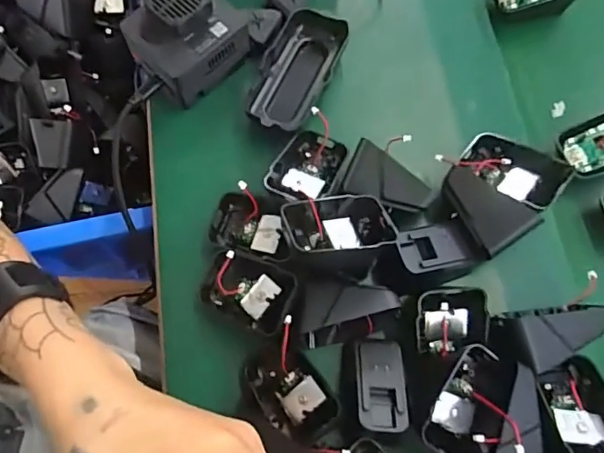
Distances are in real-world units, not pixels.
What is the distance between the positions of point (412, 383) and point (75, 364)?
8.52 inches

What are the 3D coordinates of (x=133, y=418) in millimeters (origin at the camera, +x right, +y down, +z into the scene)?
(-72, 82, 204)

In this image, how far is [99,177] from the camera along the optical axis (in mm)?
455

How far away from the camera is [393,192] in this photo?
0.36 metres

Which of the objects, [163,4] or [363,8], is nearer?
[163,4]

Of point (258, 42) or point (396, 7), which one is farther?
point (396, 7)

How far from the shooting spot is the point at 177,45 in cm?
38.1

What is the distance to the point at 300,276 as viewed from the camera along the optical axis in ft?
1.09

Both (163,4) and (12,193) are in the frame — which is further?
(12,193)

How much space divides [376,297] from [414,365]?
6.4 cm

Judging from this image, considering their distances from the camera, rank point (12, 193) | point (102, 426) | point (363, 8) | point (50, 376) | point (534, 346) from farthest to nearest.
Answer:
point (363, 8) > point (12, 193) > point (534, 346) > point (50, 376) > point (102, 426)

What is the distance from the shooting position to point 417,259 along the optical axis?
34.3 cm

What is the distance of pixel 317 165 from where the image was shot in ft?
1.27

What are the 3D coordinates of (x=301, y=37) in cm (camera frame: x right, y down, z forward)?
(-0.2, -16.0, 43.3)

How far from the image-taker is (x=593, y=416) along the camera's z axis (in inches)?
12.86

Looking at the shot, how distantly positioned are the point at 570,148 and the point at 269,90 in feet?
0.77

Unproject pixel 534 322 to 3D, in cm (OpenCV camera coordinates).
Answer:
(14.6, 6.1, 32.9)

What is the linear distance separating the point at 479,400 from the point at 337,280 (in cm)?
11.3

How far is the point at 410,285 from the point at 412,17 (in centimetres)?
25.9

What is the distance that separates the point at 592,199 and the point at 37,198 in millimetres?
465

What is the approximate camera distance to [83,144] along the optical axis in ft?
1.45

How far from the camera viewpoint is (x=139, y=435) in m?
0.20

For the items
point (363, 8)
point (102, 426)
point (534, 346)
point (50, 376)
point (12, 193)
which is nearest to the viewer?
point (102, 426)
